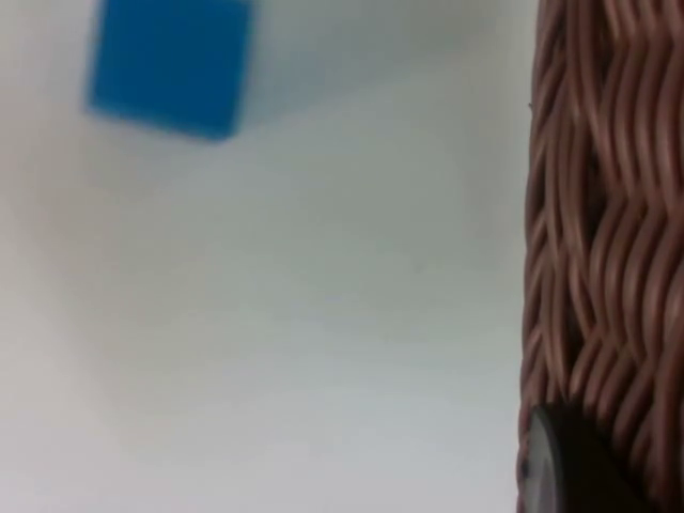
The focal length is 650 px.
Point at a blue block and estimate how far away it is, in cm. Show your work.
Position in the image: (171, 63)
Opposite edges: (94, 50), (243, 71)
Apparent span = √((243 − 94)² + (71 − 50)²) = 150 px
Real span ≈ 5.7 cm
Depth = focal length × real span / apparent span = 650 × 5.7 / 150 = 24.7 cm
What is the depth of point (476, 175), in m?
0.319
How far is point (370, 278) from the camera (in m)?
0.309
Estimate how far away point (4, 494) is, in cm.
27.0
